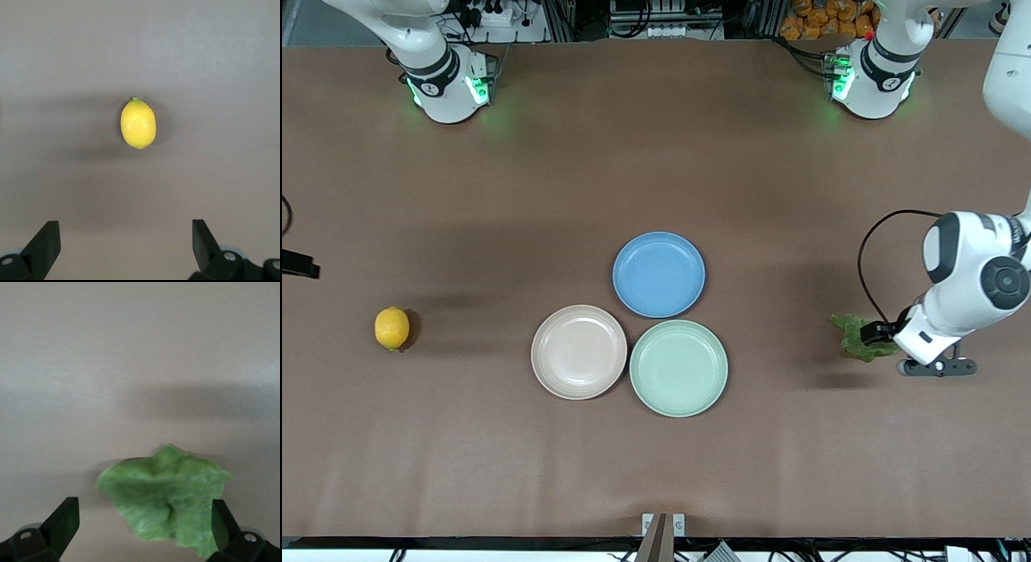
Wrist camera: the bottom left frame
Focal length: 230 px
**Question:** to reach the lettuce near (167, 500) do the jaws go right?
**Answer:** yes

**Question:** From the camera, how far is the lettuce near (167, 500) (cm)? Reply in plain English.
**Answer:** Close to 20.8 centimeters.

